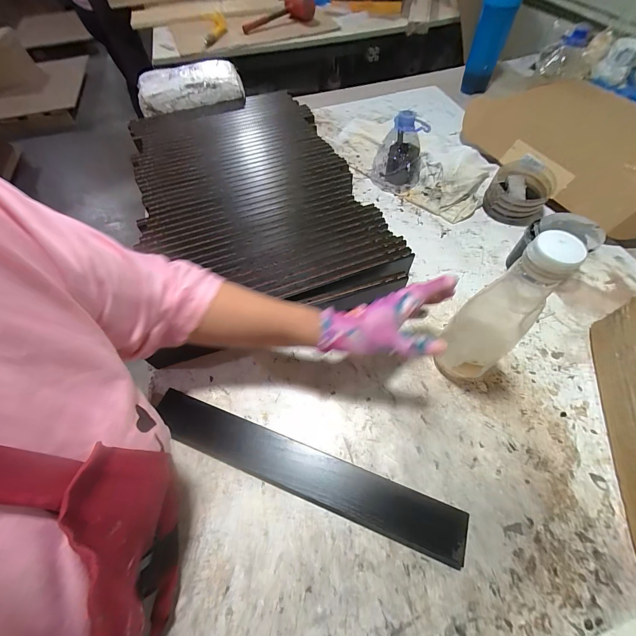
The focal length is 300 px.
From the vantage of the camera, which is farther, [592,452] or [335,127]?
[335,127]

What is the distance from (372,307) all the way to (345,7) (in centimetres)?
193.9

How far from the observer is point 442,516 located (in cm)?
33.0

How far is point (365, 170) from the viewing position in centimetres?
69.4

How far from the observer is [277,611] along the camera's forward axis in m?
0.30

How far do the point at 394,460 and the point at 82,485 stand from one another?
1.042ft

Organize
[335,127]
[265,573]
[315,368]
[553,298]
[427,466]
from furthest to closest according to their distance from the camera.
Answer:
[335,127]
[553,298]
[315,368]
[427,466]
[265,573]

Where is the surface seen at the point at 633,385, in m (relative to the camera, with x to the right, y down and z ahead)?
(0.387, 0.083, 0.371)

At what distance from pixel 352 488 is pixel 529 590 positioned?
201 millimetres

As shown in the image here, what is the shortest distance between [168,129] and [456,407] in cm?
87.9

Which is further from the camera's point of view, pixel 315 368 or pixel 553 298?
pixel 553 298

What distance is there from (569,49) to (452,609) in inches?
48.45

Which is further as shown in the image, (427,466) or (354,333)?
(427,466)

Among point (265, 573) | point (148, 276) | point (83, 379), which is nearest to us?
point (83, 379)

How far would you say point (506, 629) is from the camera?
0.30 metres

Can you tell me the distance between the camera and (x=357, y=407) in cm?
41.0

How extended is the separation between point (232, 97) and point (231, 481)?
0.93 metres

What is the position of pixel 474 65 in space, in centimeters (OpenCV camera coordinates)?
(41.4, -66.8, 79.9)

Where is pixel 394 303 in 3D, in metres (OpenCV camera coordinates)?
(0.085, -0.016, 0.336)

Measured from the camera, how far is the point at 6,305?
15.9 centimetres

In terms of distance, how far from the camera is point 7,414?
0.15m

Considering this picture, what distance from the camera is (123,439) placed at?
20.7 cm

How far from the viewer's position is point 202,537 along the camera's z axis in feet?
1.10
